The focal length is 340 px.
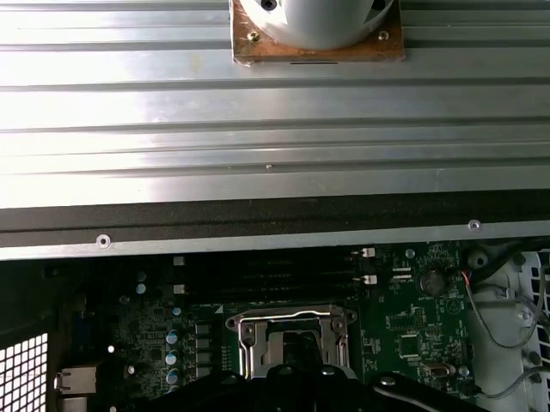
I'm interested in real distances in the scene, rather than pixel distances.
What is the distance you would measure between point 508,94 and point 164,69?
33.1cm

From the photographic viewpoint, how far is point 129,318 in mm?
261

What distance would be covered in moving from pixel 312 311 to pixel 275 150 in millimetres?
143

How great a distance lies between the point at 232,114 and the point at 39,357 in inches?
9.21

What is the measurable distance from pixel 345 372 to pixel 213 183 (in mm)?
224

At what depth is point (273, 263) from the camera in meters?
0.271

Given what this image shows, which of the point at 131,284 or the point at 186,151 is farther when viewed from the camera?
the point at 186,151

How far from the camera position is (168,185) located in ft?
0.991

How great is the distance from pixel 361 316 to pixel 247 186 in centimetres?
14.6

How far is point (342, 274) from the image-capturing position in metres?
0.271

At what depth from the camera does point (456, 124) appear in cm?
32.2

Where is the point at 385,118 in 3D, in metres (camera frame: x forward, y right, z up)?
(0.318, 0.103, 0.087)

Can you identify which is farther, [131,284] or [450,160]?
[450,160]

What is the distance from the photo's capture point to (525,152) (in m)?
0.324

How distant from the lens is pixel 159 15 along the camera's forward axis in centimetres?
32.0

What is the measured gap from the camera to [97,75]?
0.309 meters

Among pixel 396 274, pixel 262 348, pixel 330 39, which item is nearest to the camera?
pixel 262 348

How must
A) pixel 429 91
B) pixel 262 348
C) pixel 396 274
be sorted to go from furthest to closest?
pixel 429 91 > pixel 396 274 > pixel 262 348

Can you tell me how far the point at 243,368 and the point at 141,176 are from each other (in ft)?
0.603

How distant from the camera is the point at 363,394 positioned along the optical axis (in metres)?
0.098

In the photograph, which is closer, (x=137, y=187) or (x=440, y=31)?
(x=137, y=187)

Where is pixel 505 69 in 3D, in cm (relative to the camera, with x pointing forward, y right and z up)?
(33.1, 22.7, 13.9)

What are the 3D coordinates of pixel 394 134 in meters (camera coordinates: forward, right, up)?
(0.317, 0.111, 0.071)
